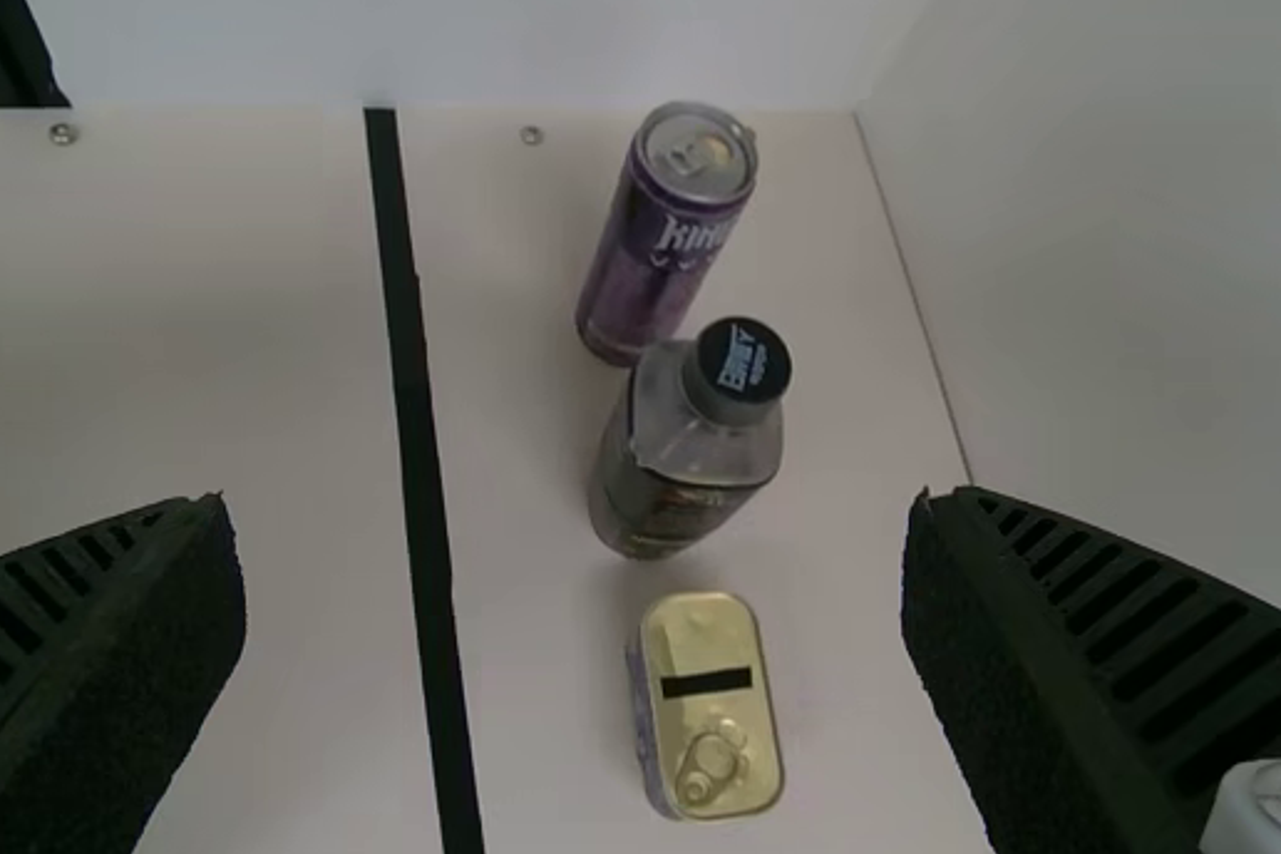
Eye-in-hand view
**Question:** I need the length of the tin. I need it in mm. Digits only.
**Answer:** 98

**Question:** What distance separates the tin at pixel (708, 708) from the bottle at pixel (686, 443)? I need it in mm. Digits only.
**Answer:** 128

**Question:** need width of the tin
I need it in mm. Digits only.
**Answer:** 62

